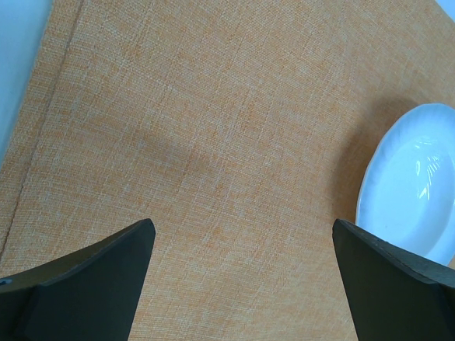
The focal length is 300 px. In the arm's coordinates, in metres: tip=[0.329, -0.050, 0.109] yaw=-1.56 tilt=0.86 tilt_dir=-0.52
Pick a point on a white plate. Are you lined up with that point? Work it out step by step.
White plate: at (417, 198)
Going straight down, the gripper lands at: (191, 173)
Error right in the image ~ 0.234 m
Error up in the image ~ -0.051 m
Image right, in the arm's axes = (cos(yaw), sin(yaw)) = (cos(-1.56), sin(-1.56)) = (0.011, -1.000)
Image up, in the arm's axes = (-sin(yaw), cos(yaw)) = (1.000, 0.011)
Move = error right * image right + error up * image up = 0.234 * (0.011, -1.000) + (-0.051) * (1.000, 0.011) = (-0.048, -0.235) m
Target = tip + move = (0.329, -0.050) + (-0.048, -0.235) = (0.281, -0.285) m
Distance to move = sqrt((-0.048)**2 + (-0.235)**2) = 0.240 m
Lined up (within 0.02 m)? 0.240 >= 0.02, so no
